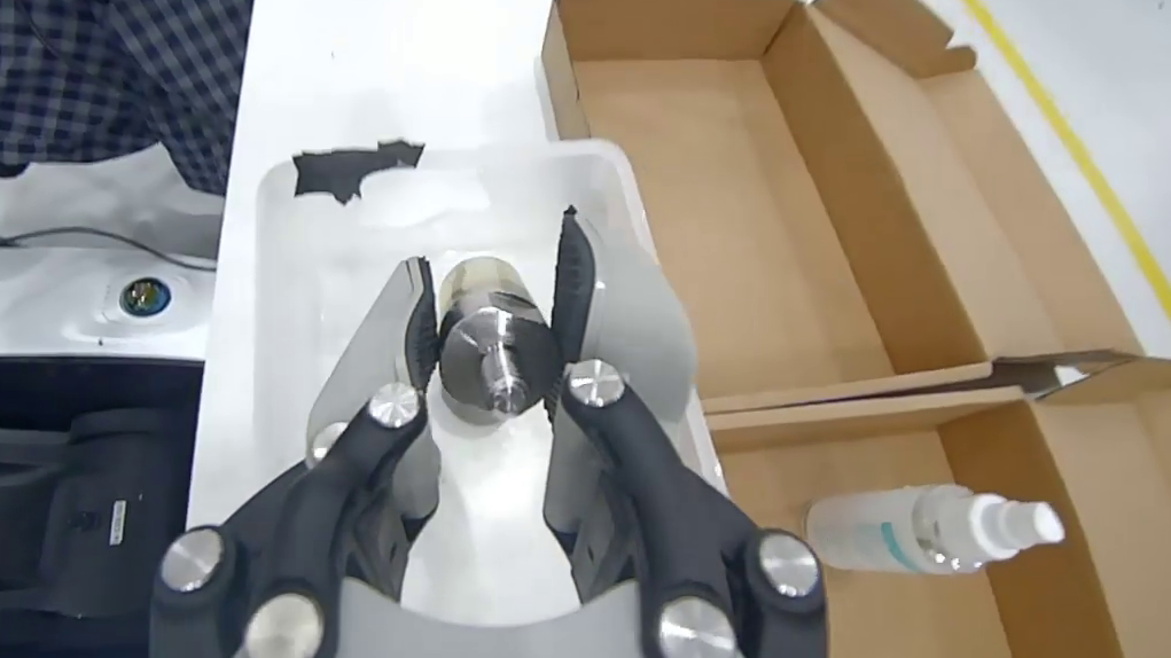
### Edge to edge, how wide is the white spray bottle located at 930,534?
~4 centimetres

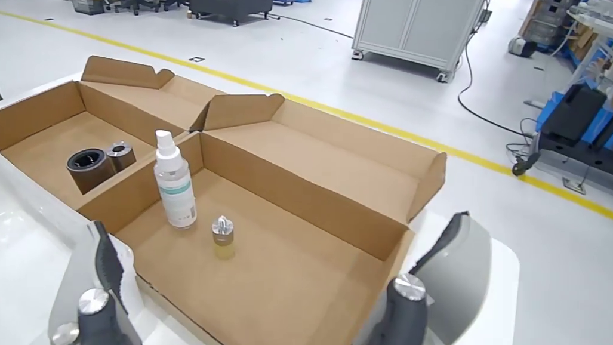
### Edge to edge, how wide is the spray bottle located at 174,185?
~4 centimetres

